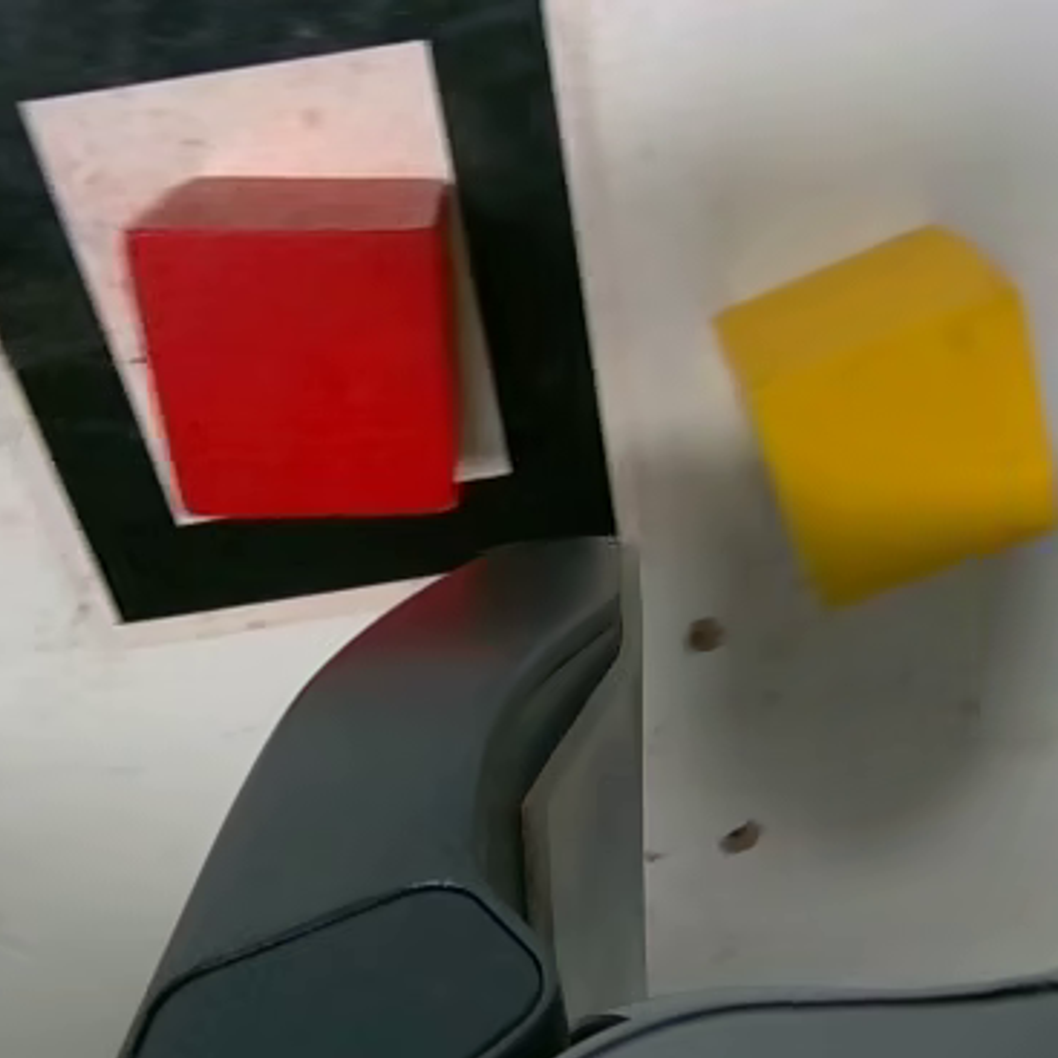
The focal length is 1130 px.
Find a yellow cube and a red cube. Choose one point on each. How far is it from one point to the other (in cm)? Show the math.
Yellow cube: at (880, 367), depth ~ 16.1 cm
Red cube: at (298, 295), depth ~ 15.0 cm
Difference across the image ~ 8.1 cm
Depth difference = 16.1 - 15.0 = 1.1 cm
Total distance = sqrt(difference across the image**2 + depth difference**2) = sqrt(8.1**2 + 1.1**2) = 8.2 cm
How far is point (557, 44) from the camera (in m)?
0.171
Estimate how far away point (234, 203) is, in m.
0.159
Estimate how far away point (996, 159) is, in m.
0.184
